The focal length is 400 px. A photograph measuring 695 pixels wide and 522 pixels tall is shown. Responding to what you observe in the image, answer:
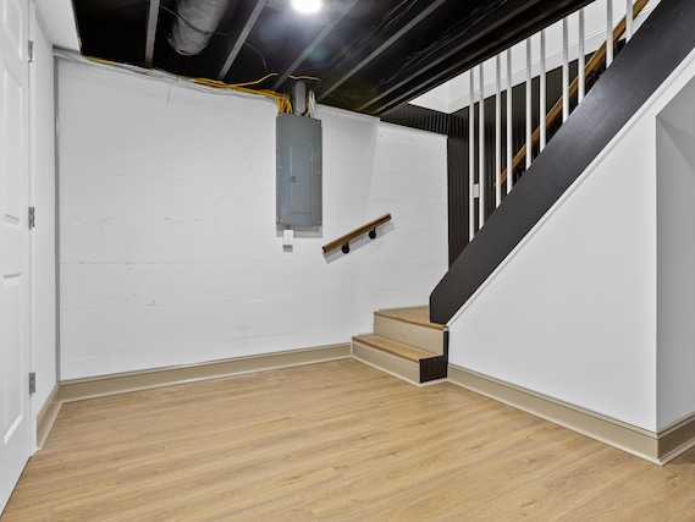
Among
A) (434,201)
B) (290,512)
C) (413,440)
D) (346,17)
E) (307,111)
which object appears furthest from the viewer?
(434,201)

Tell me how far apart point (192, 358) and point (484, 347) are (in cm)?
205

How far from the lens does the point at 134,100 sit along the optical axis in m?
2.69

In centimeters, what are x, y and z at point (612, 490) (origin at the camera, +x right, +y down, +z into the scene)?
(101, 88, 151)

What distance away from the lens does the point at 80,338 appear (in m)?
2.55

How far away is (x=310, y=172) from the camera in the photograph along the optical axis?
332 cm

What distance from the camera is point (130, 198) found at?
2.69 meters

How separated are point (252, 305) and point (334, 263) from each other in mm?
808

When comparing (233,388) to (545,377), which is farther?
(233,388)

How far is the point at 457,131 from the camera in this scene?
4171 millimetres

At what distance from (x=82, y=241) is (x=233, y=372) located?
136cm

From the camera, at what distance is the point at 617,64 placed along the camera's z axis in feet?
6.01

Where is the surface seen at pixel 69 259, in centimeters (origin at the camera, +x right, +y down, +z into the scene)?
(-175, -1, 252)

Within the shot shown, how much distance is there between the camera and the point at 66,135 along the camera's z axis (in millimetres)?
2489

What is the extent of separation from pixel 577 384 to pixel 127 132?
122 inches

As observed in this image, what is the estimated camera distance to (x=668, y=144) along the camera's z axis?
175 centimetres

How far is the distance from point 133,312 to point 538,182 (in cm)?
267

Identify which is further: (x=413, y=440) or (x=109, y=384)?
(x=109, y=384)

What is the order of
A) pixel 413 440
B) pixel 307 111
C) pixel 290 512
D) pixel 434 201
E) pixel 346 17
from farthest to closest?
pixel 434 201
pixel 307 111
pixel 346 17
pixel 413 440
pixel 290 512

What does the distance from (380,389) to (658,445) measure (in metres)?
1.50

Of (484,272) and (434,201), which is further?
(434,201)

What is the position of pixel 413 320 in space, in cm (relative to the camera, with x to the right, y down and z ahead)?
(52, 47, 313)

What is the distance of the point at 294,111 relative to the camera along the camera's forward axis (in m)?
3.24
